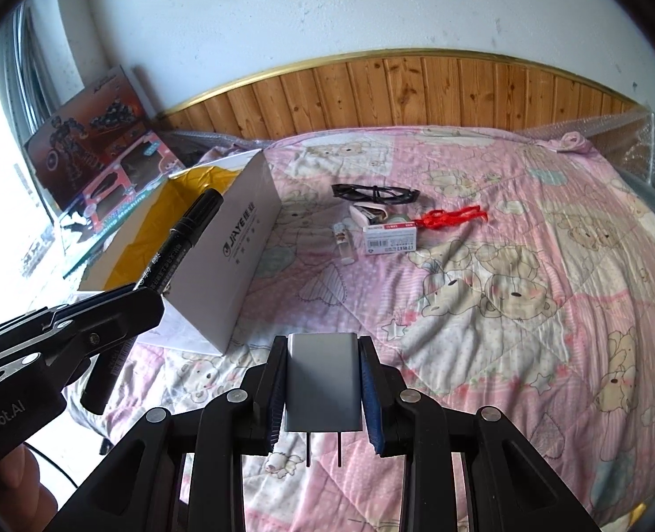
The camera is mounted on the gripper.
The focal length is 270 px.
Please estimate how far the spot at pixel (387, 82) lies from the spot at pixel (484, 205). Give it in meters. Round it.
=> 0.41 meters
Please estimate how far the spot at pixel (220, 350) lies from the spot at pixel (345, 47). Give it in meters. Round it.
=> 0.70 meters
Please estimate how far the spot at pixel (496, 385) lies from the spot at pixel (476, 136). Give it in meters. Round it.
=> 0.61 meters
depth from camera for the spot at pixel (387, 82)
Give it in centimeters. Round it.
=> 56 centimeters
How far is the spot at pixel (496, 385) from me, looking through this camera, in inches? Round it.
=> 8 inches
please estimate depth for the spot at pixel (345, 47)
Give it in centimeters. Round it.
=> 51 centimeters
